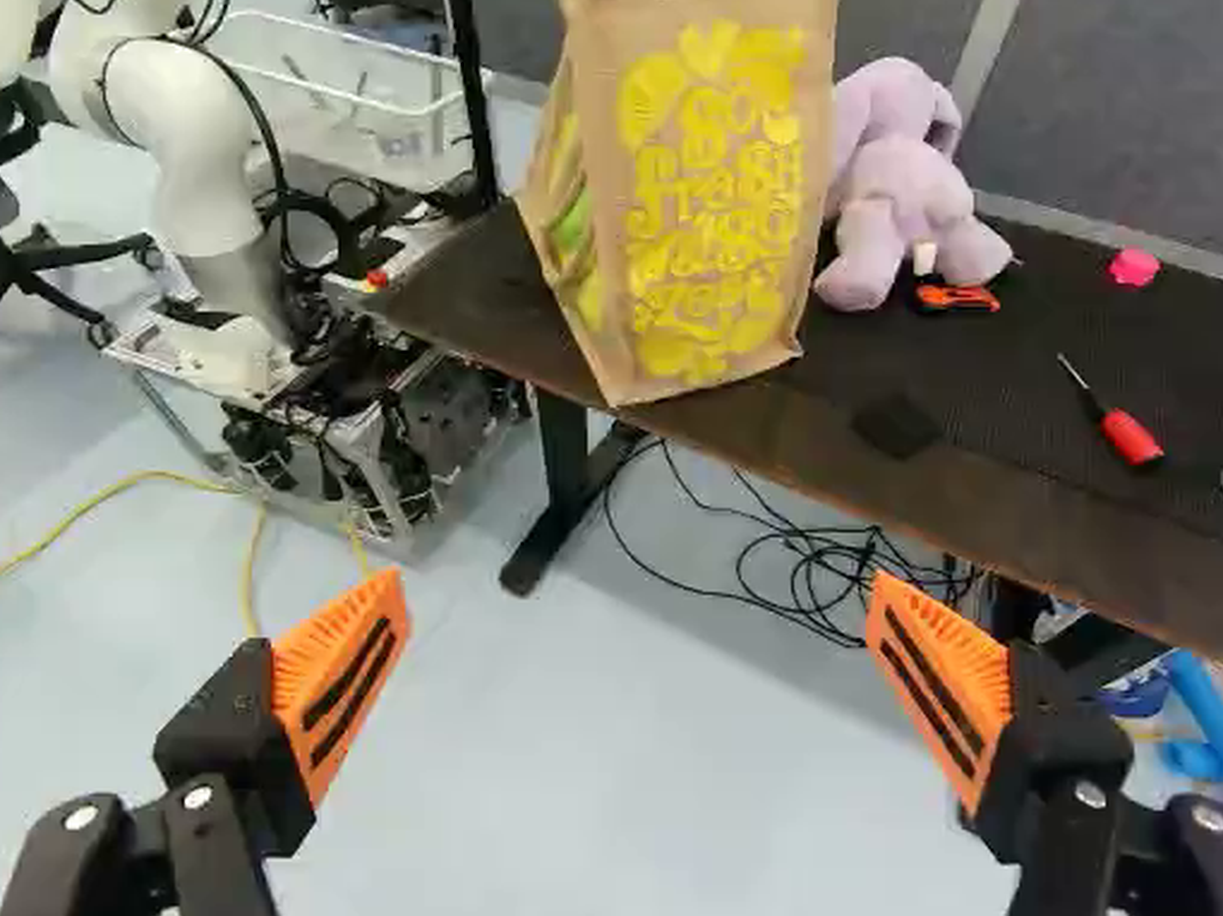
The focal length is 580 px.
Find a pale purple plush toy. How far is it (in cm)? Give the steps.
Location: (900, 195)
Opposite edges: (867, 66), (908, 254)
Size in pixels = sqrt((908 - 867)^2 + (254 - 66)^2) = 192 px
Real size ≈ 22.4 cm
Depth = focal length * real size / size in pixels = 580 * 22.4 / 192 = 67.7 cm
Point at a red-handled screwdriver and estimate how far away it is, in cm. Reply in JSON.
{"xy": [1125, 432], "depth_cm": 54.3}
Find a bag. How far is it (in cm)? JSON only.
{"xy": [672, 200], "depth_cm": 44.8}
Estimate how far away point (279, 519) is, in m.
1.218
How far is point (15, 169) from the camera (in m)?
2.159
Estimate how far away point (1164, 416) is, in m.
0.589
